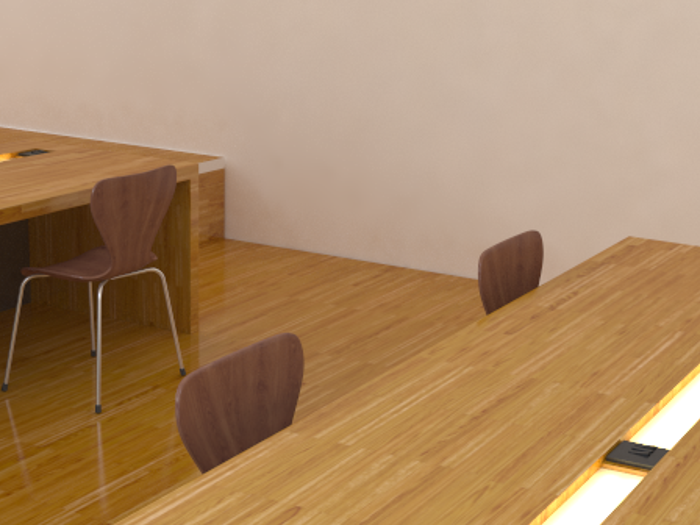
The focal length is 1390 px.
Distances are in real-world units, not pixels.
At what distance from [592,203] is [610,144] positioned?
253 mm

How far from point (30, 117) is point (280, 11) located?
1.54 m

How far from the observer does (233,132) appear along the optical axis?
6300mm

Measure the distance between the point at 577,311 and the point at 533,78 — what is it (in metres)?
2.51

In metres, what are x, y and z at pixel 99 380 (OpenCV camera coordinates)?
(-0.73, 0.35, 4.19)

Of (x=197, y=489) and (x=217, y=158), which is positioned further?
(x=217, y=158)

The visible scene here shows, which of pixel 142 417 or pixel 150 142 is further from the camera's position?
pixel 150 142

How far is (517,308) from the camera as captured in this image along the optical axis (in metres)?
3.18

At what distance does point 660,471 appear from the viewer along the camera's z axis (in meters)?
2.25

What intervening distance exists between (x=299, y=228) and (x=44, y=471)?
8.58 ft

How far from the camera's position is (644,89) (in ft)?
17.3

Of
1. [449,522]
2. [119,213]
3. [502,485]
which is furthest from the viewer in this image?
[119,213]

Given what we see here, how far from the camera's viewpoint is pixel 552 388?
104 inches

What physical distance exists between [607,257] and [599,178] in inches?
71.4

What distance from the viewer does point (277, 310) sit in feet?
17.4

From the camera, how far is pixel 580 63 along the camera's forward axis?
5399 mm

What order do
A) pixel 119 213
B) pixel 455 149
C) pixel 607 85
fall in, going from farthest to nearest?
1. pixel 455 149
2. pixel 607 85
3. pixel 119 213

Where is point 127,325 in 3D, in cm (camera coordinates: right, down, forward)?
(-79, 23, 507)

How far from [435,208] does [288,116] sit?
801mm

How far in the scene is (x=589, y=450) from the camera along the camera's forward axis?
233 cm

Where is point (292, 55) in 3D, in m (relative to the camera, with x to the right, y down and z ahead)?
(-0.24, -0.90, 6.06)

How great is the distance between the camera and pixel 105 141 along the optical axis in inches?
262

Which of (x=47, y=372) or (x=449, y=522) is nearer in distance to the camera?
(x=449, y=522)
